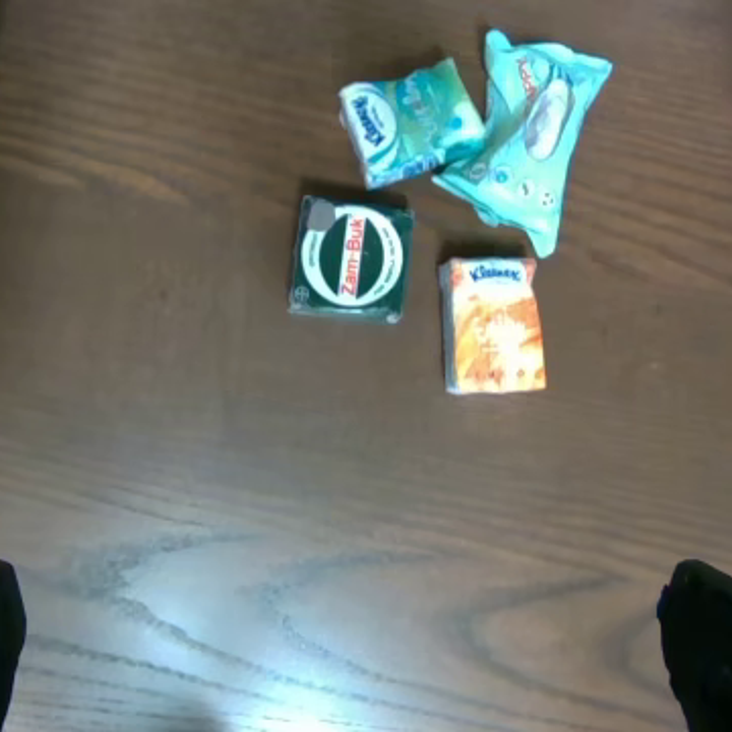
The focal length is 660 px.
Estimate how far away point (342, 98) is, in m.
0.361
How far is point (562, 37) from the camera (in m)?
0.407
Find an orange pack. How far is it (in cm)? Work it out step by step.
Location: (491, 312)
Edge pixels: (488, 259), (496, 391)
Apparent size = sqrt((496 - 488)**2 + (391 - 259)**2) = 132 px
Actual size ~ 7.2 cm
Depth = focal length * actual size / apparent size = 660 * 7.2 / 132 = 36.0 cm
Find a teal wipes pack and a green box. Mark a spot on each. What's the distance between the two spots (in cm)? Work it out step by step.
Teal wipes pack: at (545, 80), depth ~ 36.4 cm
Green box: at (356, 234), depth ~ 36.2 cm
Gap in the image plane ~ 13.6 cm
Depth gap = 36.4 - 36.2 = 0.2 cm
Straight-line distance = sqrt(gap in the image plane**2 + depth gap**2) = sqrt(13.6**2 + 0.2**2) = 13.6 cm
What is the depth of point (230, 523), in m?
0.370
